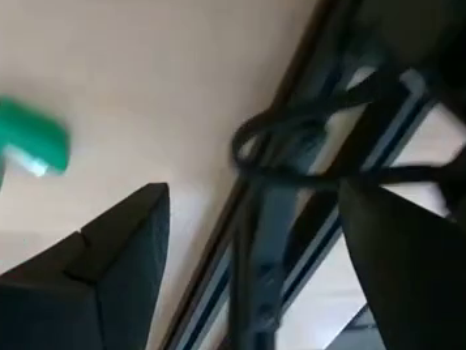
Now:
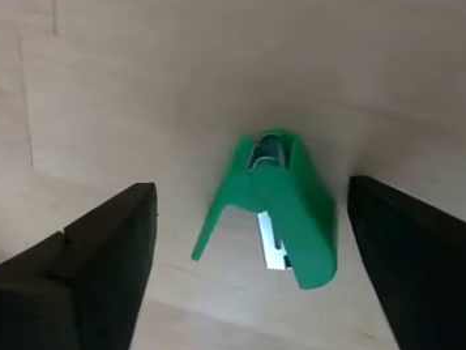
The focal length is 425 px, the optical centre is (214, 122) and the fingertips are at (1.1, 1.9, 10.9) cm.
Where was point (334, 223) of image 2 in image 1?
[55, 126]
